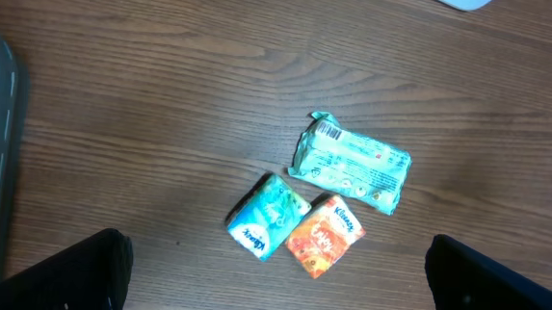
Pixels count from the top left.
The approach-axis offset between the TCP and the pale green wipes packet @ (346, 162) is 21 centimeters.
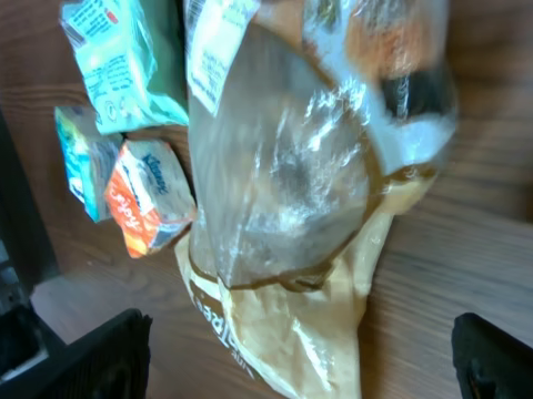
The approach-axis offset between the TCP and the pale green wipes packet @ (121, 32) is 10 centimeters.
